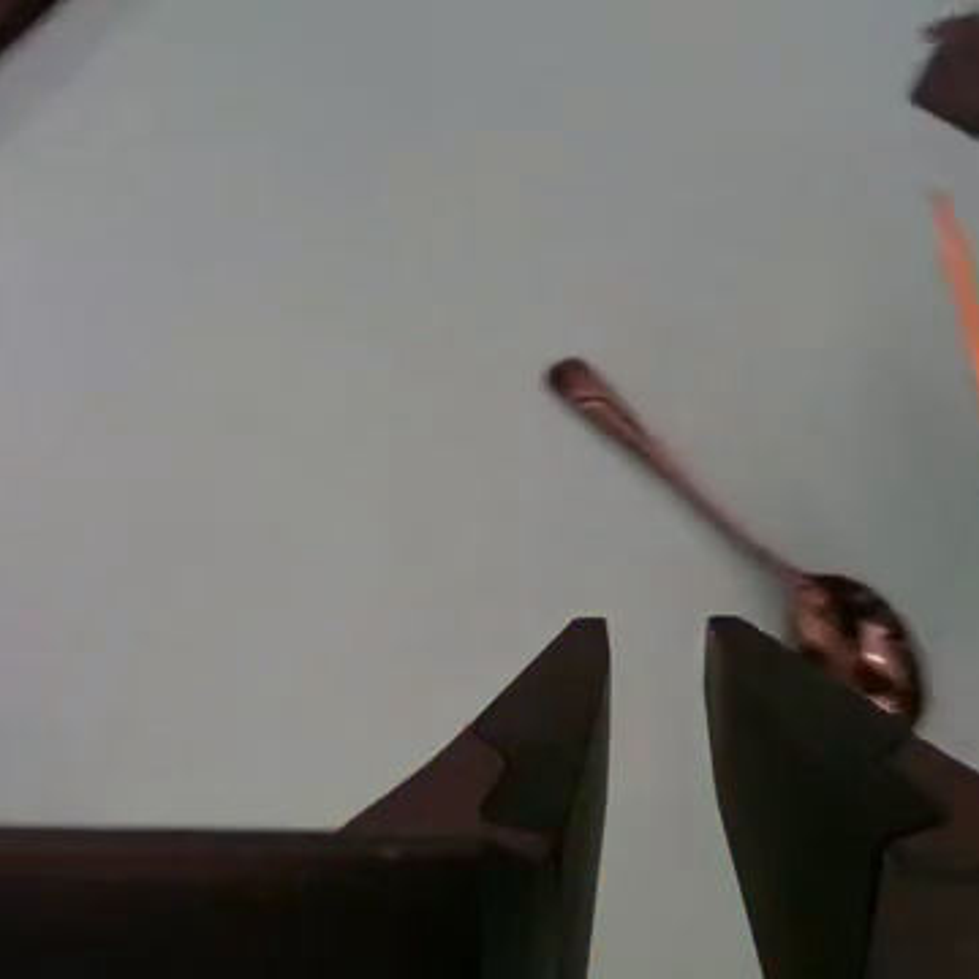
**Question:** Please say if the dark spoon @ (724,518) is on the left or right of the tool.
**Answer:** right

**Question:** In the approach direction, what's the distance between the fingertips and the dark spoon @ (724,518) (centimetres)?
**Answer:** Estimated 18.1 cm.

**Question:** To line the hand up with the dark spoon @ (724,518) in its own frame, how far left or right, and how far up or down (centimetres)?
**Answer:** It's 4.1 cm right and 5.2 cm down.

